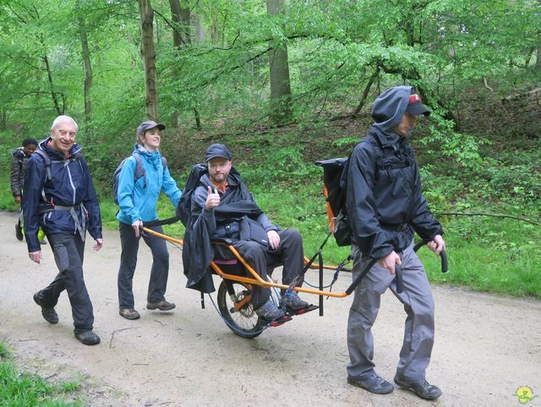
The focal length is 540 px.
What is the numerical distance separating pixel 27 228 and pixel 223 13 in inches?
529

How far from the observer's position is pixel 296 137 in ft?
45.6

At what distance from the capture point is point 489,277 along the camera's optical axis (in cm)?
671

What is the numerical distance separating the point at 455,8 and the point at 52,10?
1111cm

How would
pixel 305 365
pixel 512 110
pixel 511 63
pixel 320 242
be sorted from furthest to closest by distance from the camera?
pixel 512 110 → pixel 511 63 → pixel 320 242 → pixel 305 365

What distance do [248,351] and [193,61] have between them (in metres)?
8.79

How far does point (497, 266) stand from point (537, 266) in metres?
0.50

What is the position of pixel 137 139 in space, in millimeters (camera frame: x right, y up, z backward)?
(-1485, 716, -6008)

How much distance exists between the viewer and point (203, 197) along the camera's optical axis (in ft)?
16.3

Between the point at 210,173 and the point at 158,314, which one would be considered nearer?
the point at 210,173

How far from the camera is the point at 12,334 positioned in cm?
548

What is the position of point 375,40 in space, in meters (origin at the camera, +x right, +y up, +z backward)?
(2.03, 3.15, -10.41)

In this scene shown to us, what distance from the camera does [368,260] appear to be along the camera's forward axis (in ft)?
13.0

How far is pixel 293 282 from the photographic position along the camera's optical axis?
4.52 meters

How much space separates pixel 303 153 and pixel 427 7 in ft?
18.3

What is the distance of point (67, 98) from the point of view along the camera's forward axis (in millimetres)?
17344

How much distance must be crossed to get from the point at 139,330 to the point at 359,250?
2.71m

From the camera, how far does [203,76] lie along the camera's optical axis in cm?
1243

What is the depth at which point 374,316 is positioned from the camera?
404cm

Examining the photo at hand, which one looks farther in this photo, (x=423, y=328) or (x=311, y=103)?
(x=311, y=103)

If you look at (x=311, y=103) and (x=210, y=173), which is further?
(x=311, y=103)

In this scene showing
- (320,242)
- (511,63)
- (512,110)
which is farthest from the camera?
(512,110)

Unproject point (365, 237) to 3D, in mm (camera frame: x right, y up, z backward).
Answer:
(644, -229, -3650)
